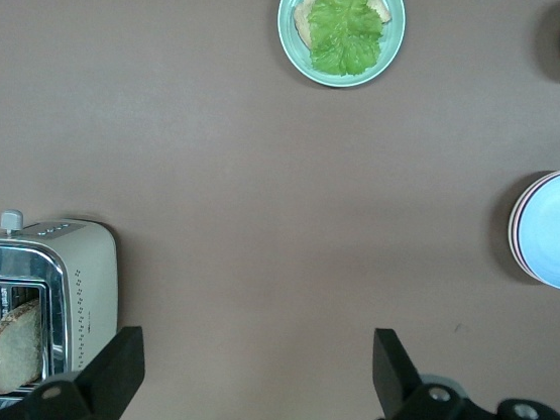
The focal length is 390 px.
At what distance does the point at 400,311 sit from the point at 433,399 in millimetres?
630

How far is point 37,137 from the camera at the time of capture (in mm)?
644

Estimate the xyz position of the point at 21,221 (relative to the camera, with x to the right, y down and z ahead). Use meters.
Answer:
(-0.363, 0.016, 0.548)

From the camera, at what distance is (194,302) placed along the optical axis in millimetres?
689

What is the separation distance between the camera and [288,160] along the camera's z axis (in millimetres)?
655

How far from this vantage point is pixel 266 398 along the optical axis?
2.355 ft

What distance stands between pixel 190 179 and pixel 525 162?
571mm

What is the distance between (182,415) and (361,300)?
0.392 meters

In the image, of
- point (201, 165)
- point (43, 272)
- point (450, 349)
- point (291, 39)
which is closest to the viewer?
point (43, 272)

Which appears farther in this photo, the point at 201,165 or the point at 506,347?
the point at 506,347

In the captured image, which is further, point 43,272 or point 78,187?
point 78,187

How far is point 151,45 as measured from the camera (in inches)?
24.63

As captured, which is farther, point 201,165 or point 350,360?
point 350,360

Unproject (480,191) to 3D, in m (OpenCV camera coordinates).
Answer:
(0.346, -0.032, 0.667)

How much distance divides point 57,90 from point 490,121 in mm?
721

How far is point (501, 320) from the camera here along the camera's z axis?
70.2 cm

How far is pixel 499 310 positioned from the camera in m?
0.699

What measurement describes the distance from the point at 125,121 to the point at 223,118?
0.162 metres

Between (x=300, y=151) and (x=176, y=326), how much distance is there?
37.6 centimetres

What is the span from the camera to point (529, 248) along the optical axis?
2.149 feet

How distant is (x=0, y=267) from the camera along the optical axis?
0.497 metres

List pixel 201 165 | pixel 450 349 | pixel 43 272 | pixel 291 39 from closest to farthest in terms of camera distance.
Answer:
pixel 43 272 < pixel 291 39 < pixel 201 165 < pixel 450 349

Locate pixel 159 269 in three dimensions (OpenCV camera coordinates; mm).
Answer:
(-208, 102, 680)
